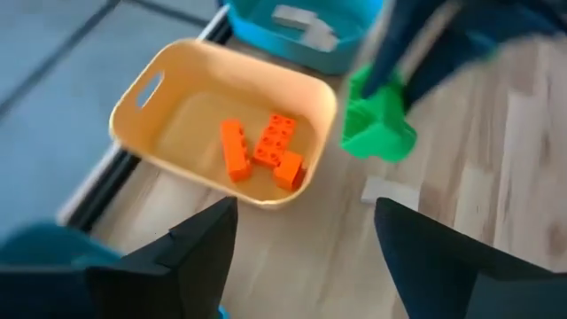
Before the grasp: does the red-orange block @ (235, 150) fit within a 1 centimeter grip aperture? no
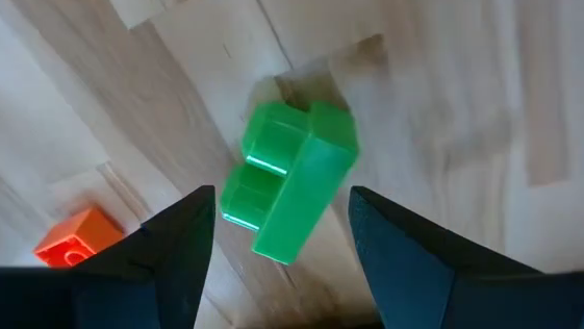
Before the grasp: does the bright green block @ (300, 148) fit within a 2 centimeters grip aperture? no
